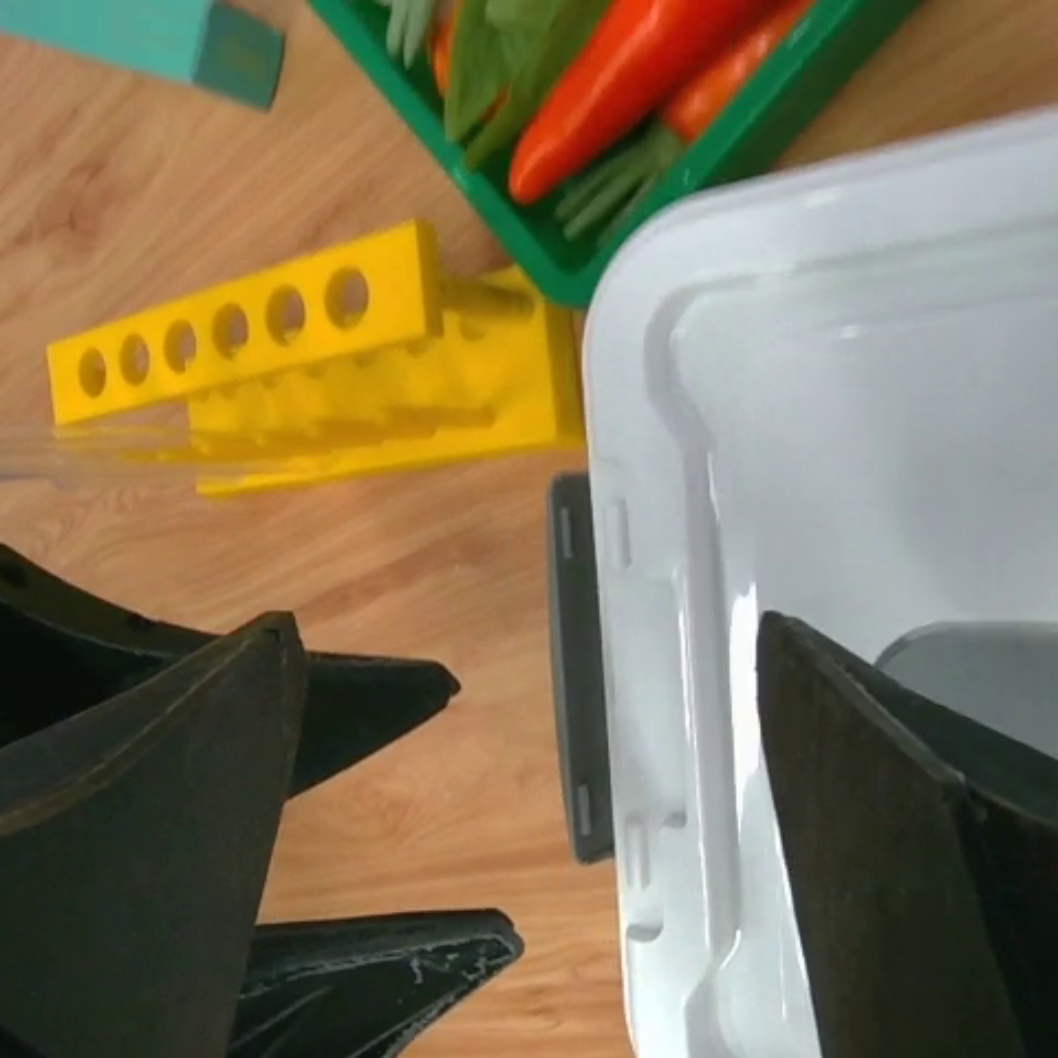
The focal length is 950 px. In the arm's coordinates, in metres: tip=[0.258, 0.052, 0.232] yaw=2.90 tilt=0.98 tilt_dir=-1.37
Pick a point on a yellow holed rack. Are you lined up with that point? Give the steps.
Yellow holed rack: pixel (360, 320)
Spot straight below the gripper: (665, 600)
Offset right in the image ≈ -0.151 m
Offset up in the image ≈ 0.086 m
Image right, in the arm's axes = (cos(yaw), sin(yaw)) = (cos(2.90), sin(2.90)) = (-0.971, 0.239)
Image up, in the arm's axes = (-sin(yaw), cos(yaw)) = (-0.239, -0.971)
Move = offset right × image right + offset up × image up = -0.151 × (-0.971, 0.239) + 0.086 × (-0.239, -0.971) = (0.126, -0.120) m
Goal = tip + move = (0.258, 0.052) + (0.126, -0.120) = (0.384, -0.068) m
Length of the move = √(0.126² + (-0.120)²) = 0.174 m
Lined up (within 0.02 m)? 0.174 ≥ 0.02, so no
